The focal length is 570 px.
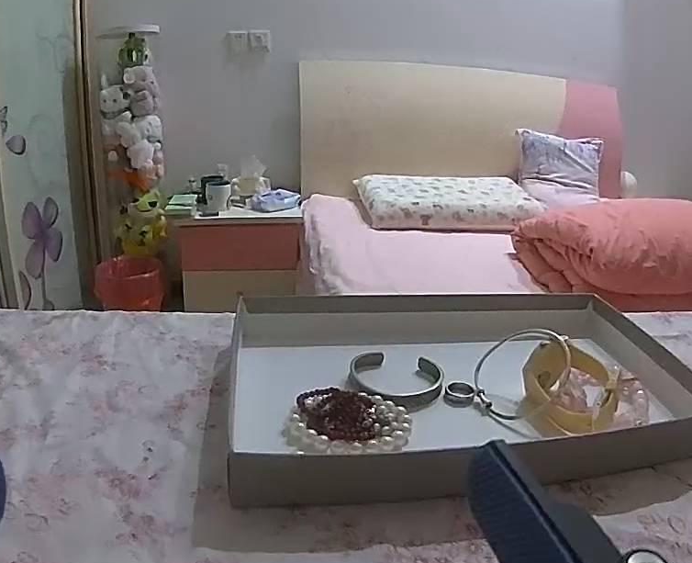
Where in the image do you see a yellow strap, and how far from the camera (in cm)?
(562, 385), 36.7 cm

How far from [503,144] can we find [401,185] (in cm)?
54.8

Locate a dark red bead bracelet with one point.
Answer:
(338, 412)

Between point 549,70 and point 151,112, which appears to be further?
point 549,70

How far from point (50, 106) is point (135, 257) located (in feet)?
2.159

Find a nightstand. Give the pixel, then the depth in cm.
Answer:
(240, 245), 198.3 cm

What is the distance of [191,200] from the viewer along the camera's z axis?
6.610 feet

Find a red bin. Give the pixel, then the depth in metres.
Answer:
[129,283], 1.868 metres

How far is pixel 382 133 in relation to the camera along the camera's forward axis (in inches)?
86.28

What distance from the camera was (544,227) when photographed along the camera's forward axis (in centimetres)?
150.4

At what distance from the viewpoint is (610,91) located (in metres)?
2.270

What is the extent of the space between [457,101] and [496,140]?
23.0cm

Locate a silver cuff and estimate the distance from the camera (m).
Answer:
(395,385), 0.388 m

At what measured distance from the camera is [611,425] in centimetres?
33.1

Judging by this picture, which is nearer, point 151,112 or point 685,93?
point 151,112

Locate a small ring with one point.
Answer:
(458, 394)

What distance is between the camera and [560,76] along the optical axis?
2.271 m

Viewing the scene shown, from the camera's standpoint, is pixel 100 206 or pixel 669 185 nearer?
pixel 100 206

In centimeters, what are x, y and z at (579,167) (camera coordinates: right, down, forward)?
(100.3, -47.3, 221.8)

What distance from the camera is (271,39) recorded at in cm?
208.5

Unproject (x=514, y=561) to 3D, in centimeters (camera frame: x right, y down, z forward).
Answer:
(3.2, 4.9, 9.0)

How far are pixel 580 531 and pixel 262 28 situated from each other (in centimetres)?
226.6

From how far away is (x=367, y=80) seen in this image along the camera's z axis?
2.132 meters
